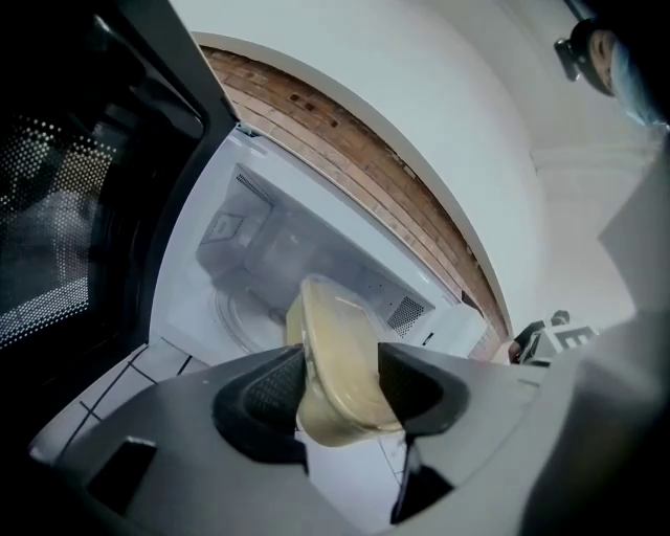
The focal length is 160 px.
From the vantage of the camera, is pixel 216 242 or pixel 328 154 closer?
pixel 216 242

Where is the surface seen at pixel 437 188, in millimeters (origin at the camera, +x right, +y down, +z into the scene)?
(424, -333, 562)

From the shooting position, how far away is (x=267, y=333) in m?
0.219

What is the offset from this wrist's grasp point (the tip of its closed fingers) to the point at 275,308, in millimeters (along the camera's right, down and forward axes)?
(-130, 29, 191)

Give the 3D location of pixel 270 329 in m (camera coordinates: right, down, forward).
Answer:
(-0.106, 0.099, 0.234)

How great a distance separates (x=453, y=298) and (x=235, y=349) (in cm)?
29.8

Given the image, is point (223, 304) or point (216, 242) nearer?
point (223, 304)

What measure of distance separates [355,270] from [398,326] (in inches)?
8.76

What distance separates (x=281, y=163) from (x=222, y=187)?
0.187 feet

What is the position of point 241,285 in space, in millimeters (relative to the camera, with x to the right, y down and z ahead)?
(-189, 35, 285)

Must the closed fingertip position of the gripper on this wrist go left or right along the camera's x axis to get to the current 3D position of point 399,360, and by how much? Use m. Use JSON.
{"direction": "right", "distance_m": 0.023}

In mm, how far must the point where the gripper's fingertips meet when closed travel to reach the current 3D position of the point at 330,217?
101

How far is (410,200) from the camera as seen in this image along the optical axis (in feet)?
2.085

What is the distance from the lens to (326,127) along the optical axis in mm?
489

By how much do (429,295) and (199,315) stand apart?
0.968ft

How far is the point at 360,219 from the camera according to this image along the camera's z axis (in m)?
0.140

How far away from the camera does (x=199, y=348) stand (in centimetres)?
13.4

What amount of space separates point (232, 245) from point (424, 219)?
75.8 centimetres

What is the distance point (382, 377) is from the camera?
83 millimetres

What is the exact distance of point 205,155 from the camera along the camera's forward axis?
0.265ft

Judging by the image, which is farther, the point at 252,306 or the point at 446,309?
the point at 252,306

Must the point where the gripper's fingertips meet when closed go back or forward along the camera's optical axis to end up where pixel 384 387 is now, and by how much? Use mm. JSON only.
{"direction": "back", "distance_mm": 29}

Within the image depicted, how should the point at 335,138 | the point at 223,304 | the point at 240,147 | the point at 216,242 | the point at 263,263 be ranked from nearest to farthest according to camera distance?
the point at 240,147, the point at 223,304, the point at 216,242, the point at 263,263, the point at 335,138

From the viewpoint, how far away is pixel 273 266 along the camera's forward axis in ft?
1.310

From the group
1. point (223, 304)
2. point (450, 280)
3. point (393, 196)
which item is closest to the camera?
point (223, 304)

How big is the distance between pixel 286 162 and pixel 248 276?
29.4 centimetres

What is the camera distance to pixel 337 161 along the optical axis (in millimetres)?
533
